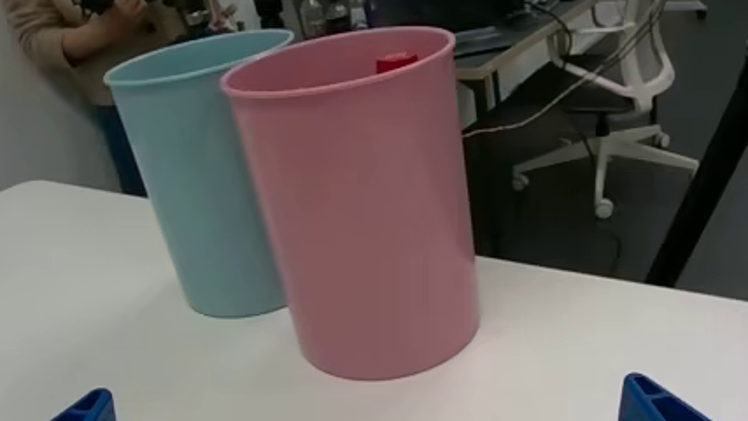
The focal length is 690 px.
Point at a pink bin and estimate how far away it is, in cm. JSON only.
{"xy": [366, 214], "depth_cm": 43.9}
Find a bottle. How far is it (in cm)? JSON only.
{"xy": [310, 16], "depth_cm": 167.7}
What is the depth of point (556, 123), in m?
2.858
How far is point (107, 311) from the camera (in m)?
0.653
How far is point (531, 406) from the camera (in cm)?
43.9
